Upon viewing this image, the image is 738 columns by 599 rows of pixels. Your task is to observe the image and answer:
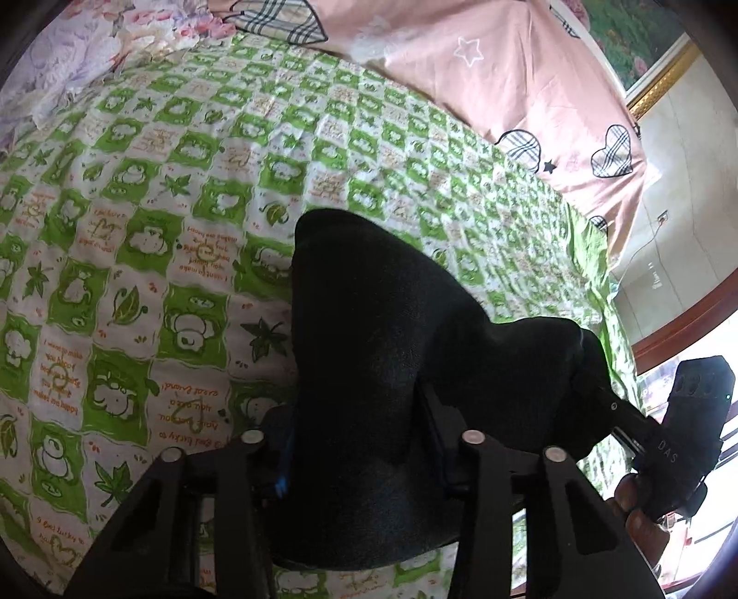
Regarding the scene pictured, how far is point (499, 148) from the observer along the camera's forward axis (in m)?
0.48

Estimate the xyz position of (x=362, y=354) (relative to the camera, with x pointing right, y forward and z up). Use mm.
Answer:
(0, 104, -16)

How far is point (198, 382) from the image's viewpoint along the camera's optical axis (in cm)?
12.0

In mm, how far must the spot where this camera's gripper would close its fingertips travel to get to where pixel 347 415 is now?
36

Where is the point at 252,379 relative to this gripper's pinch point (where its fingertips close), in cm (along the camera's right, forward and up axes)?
(-5.6, 0.5, -0.1)

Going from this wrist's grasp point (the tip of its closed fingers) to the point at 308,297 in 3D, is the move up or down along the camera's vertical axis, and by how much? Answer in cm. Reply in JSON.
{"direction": "up", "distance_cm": 4.0}

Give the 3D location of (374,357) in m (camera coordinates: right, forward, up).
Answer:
(0.004, 0.104, -0.017)

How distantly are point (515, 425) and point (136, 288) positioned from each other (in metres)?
0.22

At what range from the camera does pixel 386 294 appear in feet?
0.38

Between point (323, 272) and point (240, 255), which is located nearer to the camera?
point (323, 272)

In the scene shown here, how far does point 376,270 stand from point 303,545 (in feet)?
0.36

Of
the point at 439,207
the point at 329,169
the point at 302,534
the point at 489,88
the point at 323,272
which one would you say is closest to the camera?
the point at 302,534

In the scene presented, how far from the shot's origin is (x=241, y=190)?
0.597ft

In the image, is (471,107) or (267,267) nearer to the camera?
(267,267)

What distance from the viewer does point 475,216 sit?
0.37 m

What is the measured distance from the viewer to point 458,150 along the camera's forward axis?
393mm

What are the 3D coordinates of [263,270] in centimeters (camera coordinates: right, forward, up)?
(-6.1, 16.8, 2.4)

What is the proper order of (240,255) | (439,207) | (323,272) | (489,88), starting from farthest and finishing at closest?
(489,88)
(439,207)
(240,255)
(323,272)

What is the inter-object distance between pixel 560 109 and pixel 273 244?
664mm

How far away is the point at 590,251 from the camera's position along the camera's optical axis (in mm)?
610

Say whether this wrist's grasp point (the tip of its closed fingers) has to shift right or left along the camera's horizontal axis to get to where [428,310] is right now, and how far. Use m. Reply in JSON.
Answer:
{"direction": "right", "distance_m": 0.030}

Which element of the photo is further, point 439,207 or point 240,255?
point 439,207

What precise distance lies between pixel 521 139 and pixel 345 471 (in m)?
0.65

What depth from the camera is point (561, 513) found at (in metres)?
0.04

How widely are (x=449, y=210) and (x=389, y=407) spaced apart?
0.30m

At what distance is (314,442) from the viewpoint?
9.1 centimetres
